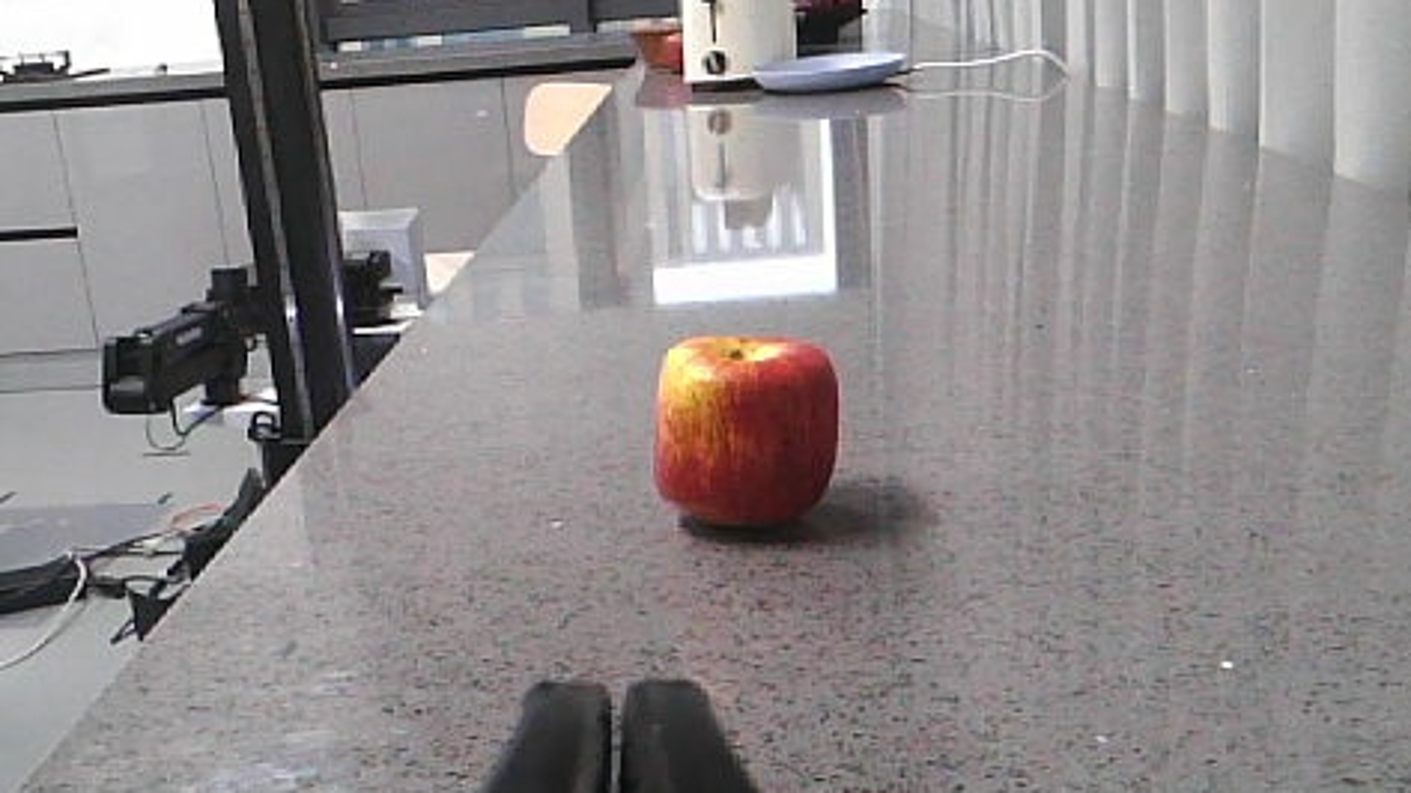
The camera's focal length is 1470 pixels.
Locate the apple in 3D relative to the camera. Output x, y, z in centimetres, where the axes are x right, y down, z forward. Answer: 4.5, 0.5, 50.4
